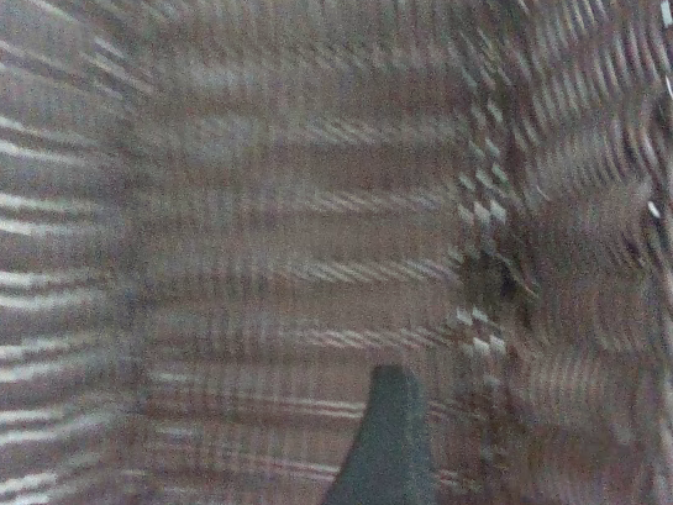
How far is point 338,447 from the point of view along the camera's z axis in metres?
0.273

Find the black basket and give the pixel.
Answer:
(296, 196)

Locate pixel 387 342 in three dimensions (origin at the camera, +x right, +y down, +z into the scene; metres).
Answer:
(0.018, 0.033, 0.272)

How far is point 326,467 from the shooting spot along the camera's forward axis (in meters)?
0.275

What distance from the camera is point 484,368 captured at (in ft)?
0.868

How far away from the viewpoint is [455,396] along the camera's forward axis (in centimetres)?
26.6

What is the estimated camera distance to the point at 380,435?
0.333ft

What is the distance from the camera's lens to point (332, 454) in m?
0.274

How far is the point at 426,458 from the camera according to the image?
98 millimetres

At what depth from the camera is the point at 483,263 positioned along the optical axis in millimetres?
266
